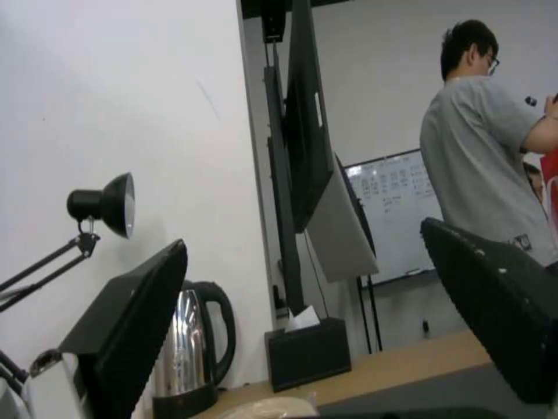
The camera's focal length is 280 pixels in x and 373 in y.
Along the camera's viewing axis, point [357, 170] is 2844mm out.
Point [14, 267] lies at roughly 755mm from the camera.
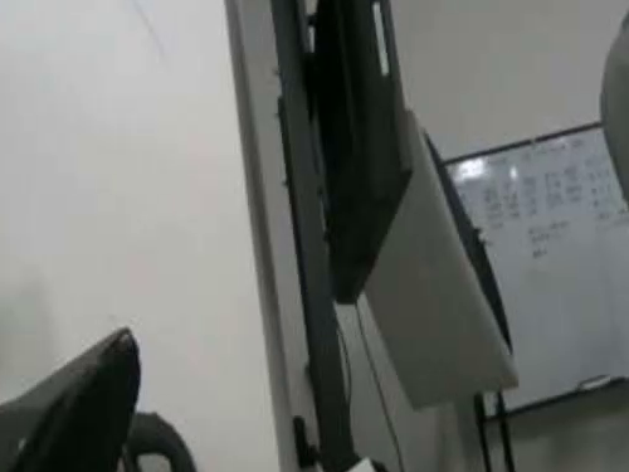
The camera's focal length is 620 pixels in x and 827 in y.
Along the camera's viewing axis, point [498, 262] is 2803mm out.
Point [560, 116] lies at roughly 3287mm from the camera.
